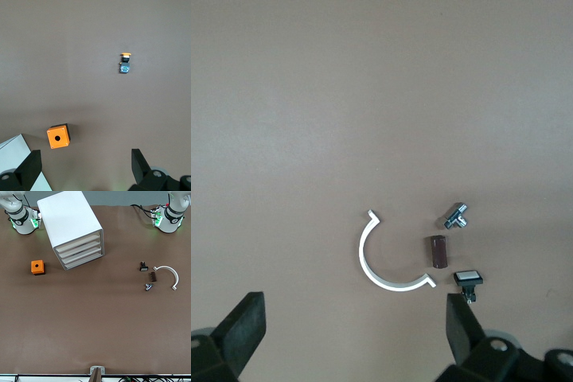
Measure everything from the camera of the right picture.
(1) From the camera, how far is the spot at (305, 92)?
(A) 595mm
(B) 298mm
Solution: (A)
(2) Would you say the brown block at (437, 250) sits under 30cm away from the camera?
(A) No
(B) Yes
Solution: (A)
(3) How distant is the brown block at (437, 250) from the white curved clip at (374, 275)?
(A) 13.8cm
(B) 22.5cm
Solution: (A)
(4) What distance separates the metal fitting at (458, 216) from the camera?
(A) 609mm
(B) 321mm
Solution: (A)
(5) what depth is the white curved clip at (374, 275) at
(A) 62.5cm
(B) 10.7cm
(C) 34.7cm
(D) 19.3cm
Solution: (A)
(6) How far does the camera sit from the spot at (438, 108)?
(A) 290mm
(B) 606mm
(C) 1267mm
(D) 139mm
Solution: (B)
